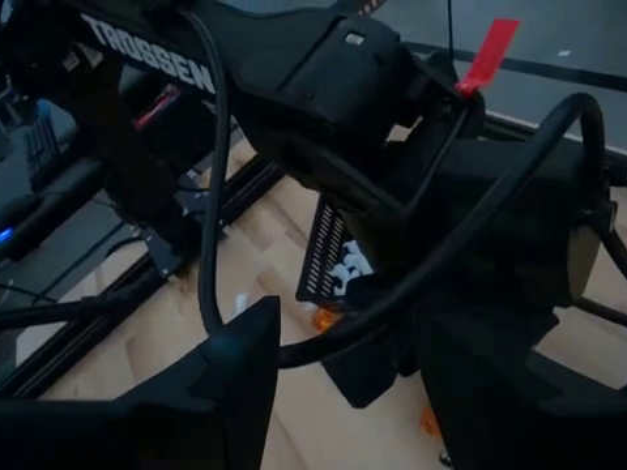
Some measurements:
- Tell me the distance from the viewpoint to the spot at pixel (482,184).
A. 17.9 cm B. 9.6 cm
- A
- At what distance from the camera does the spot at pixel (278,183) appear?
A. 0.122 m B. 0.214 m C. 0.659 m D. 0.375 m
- C
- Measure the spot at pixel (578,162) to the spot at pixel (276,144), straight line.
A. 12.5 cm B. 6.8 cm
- A
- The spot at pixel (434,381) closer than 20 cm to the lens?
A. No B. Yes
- B
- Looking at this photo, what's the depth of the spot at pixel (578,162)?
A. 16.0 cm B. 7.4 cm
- A
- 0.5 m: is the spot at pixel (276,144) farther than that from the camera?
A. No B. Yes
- A
